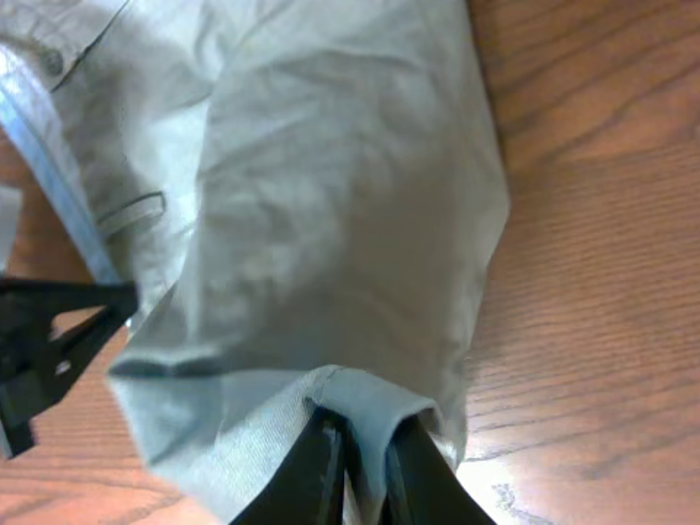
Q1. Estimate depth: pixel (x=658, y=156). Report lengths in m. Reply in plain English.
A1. In this image, the depth of pixel (x=658, y=156) is roughly 0.239 meters.

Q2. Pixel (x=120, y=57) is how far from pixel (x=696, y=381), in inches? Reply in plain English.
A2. The 3D distance between pixel (x=696, y=381) and pixel (x=120, y=57) comes to 15.2 inches.

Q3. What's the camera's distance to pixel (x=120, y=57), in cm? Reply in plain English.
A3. The distance between the lens and pixel (x=120, y=57) is 29.9 centimeters.

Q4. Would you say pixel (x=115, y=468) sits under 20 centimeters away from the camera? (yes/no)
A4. No.

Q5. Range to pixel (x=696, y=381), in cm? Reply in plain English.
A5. Measured from the camera, pixel (x=696, y=381) is 24.7 centimeters away.

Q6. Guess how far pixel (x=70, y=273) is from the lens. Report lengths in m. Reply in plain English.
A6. Looking through the camera, pixel (x=70, y=273) is about 0.331 meters away.

